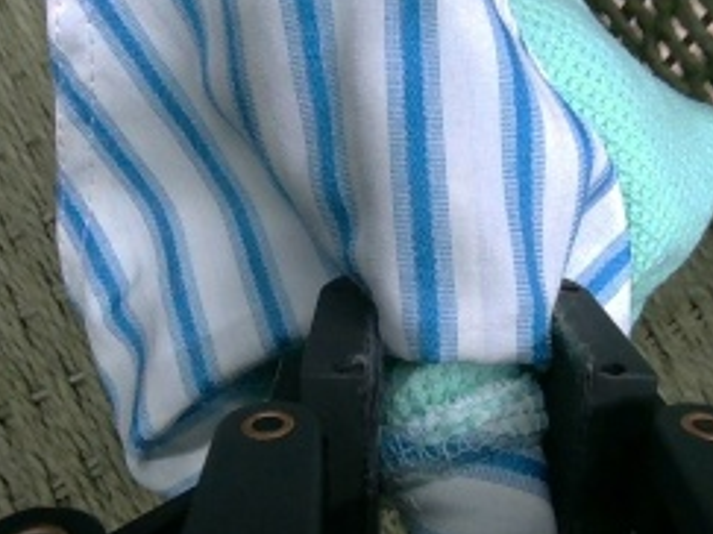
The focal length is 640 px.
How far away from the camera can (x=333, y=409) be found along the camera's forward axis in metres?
0.075

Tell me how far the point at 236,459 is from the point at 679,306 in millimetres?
178

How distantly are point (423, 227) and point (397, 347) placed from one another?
0.68 inches

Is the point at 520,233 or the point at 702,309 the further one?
the point at 702,309

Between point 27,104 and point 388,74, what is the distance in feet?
0.561

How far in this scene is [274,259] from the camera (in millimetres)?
103

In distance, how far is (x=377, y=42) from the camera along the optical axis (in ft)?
0.266

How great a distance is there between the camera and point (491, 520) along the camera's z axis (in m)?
0.087

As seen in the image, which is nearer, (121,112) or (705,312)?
(121,112)

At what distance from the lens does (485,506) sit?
0.086 metres

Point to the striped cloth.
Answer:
(359, 154)

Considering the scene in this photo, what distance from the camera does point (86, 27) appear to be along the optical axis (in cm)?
10.1

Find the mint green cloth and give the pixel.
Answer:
[652, 139]

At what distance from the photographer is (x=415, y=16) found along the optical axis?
0.080 metres

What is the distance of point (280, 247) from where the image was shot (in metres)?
0.102

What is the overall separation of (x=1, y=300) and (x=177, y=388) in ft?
0.396

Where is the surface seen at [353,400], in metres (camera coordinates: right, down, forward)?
(0.000, 0.016, 0.075)

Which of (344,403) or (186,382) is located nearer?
(344,403)

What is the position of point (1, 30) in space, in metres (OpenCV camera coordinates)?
(-0.115, -0.077, 0.215)
